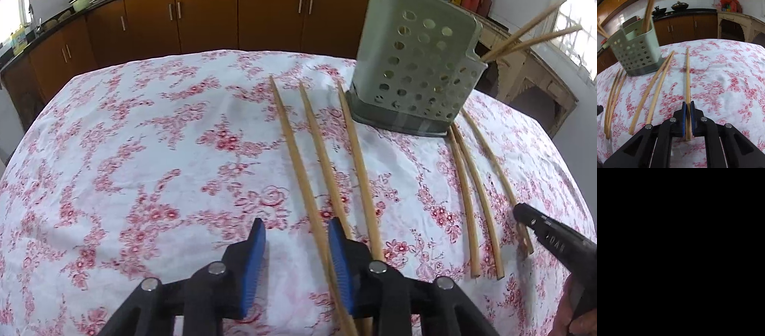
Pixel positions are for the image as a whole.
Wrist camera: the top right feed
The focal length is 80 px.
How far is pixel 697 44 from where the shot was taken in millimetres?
275

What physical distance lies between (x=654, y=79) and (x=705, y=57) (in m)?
0.15

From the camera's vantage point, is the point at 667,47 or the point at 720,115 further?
the point at 667,47

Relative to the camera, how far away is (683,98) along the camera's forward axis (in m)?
0.14

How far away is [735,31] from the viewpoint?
98.1cm

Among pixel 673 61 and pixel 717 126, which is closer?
pixel 717 126

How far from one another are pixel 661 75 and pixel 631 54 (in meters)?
0.09

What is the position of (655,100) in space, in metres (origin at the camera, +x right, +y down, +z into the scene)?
(-0.049, 0.031, 0.147)

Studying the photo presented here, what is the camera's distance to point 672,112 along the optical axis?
0.420 ft

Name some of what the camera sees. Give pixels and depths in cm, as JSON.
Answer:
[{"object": "single chopstick", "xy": [688, 77], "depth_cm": 17.0}, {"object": "holder", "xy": [636, 51], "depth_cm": 15.7}]

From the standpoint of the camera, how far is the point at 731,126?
0.192ft

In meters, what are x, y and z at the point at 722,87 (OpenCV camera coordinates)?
(0.081, 0.007, 0.141)

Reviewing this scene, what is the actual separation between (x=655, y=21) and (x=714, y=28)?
3.279 feet

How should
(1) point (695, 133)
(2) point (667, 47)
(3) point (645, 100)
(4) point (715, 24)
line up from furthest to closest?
1. (4) point (715, 24)
2. (2) point (667, 47)
3. (3) point (645, 100)
4. (1) point (695, 133)

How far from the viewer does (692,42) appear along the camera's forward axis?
11.62 inches

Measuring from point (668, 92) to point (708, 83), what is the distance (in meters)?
0.08

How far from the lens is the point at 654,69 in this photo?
205 mm

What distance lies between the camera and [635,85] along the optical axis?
7.43 inches
